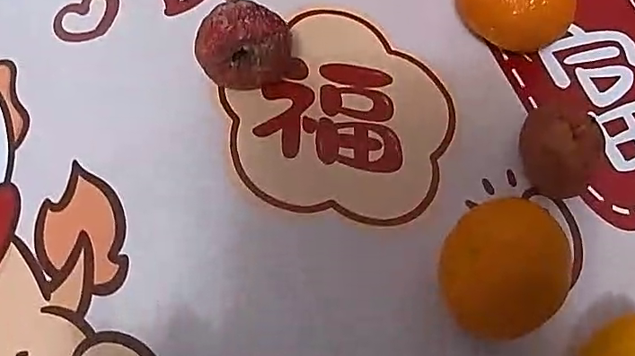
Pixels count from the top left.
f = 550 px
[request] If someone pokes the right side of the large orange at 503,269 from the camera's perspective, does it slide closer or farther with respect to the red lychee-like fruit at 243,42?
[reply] Closer.
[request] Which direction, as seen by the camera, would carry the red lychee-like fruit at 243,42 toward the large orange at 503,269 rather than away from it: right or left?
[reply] Right.
